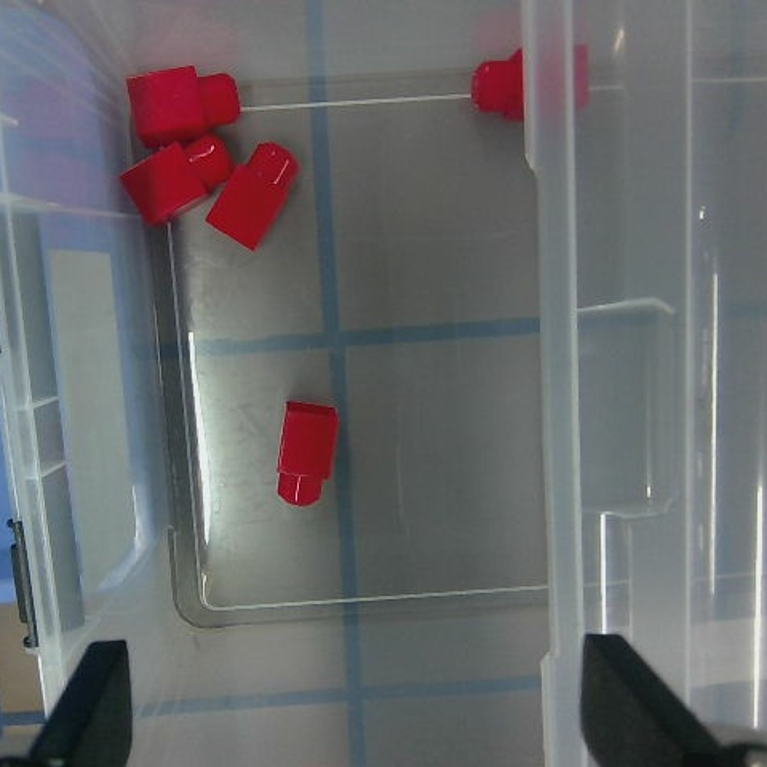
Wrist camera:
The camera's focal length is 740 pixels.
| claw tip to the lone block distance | 25.7 cm. |
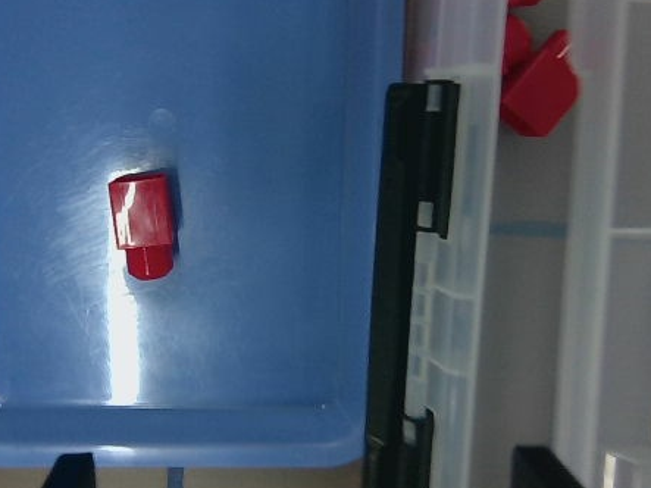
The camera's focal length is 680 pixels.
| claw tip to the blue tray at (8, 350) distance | 29.0 cm. |
